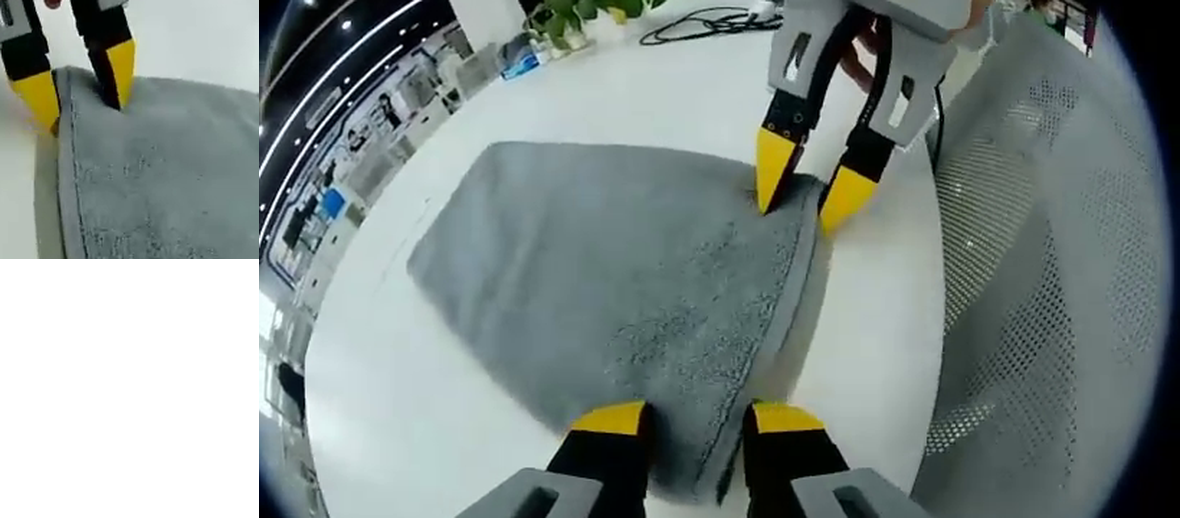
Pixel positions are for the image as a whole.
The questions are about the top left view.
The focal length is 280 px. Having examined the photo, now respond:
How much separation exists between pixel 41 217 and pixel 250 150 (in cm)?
16.3

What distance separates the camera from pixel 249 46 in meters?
0.395

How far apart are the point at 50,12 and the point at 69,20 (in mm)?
28

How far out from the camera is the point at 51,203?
5.70 inches

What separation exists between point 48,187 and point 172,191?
0.074 m

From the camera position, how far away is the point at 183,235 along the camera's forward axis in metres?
0.145

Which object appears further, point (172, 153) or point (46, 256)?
point (172, 153)

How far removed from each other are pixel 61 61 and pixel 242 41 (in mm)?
302

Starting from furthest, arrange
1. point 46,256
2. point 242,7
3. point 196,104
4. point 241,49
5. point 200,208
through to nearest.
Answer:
point 242,7 > point 241,49 > point 196,104 > point 200,208 > point 46,256

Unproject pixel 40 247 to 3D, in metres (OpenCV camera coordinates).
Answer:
(-0.045, 0.059, 0.126)

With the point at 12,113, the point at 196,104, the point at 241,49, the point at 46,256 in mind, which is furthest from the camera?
the point at 241,49

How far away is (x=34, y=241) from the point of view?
0.128 m

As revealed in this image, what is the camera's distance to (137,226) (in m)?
0.142

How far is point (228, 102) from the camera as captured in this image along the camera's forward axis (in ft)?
0.790

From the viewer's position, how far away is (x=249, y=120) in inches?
9.16

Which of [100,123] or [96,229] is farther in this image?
[100,123]

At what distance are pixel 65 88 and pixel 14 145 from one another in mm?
56

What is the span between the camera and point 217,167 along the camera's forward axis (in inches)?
7.35

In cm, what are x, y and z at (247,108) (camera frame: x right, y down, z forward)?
(11.0, -2.2, 24.3)

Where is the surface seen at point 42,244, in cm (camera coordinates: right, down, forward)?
(-4.4, 5.8, 12.8)

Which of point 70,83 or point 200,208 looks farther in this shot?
point 70,83

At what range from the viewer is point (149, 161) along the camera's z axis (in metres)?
0.175

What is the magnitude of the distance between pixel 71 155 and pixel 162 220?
0.210ft
